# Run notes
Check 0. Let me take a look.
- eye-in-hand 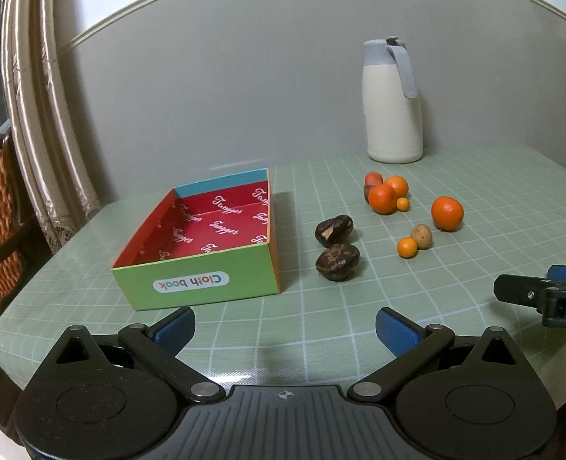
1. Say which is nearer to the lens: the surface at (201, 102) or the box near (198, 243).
box near (198, 243)
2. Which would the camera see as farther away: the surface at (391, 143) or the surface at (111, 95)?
surface at (111, 95)
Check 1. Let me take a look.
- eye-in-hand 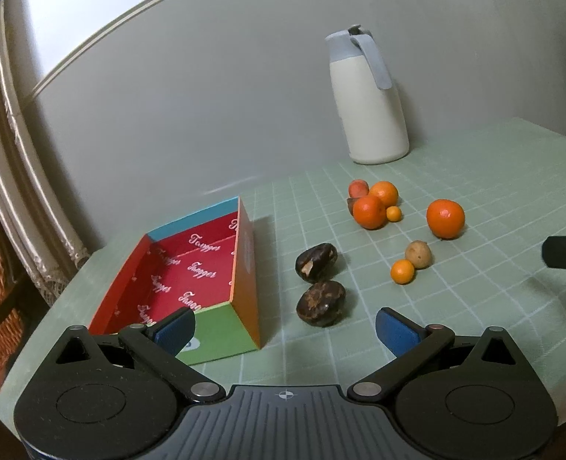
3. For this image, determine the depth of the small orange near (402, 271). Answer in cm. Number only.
21.9
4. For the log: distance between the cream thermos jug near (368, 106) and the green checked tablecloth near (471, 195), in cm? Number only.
23.9
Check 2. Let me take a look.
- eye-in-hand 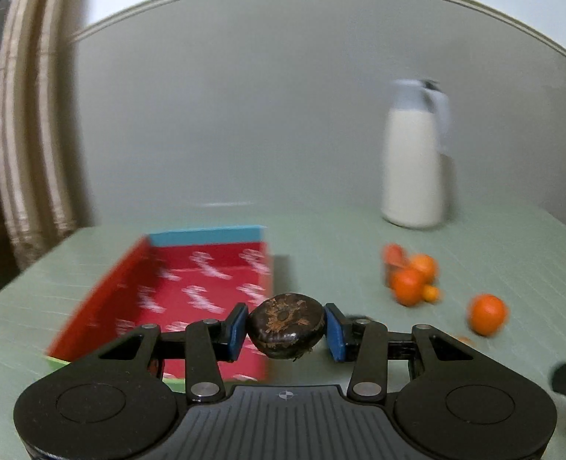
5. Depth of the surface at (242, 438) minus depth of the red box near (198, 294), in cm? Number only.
-26.3
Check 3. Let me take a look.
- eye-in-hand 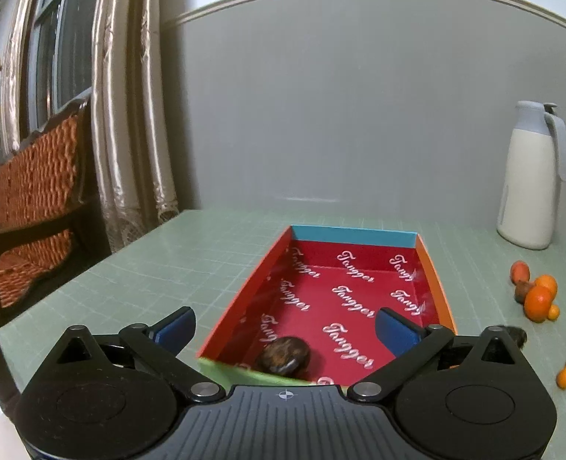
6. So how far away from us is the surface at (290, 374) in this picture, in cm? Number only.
17.8
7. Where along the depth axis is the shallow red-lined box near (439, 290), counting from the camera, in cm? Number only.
20.4
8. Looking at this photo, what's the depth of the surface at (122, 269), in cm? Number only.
38.0
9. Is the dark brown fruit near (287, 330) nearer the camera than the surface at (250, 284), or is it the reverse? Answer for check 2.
dark brown fruit near (287, 330)
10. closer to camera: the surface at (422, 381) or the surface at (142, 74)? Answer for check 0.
surface at (422, 381)
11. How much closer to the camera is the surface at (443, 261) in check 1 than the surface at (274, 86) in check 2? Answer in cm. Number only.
27.7
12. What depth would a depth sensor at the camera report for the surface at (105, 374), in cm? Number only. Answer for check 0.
5.6
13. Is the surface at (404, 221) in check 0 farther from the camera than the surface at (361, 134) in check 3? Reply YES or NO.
NO
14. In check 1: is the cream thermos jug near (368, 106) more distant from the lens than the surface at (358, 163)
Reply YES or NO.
NO
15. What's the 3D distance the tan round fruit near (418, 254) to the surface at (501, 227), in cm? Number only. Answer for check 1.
12.2
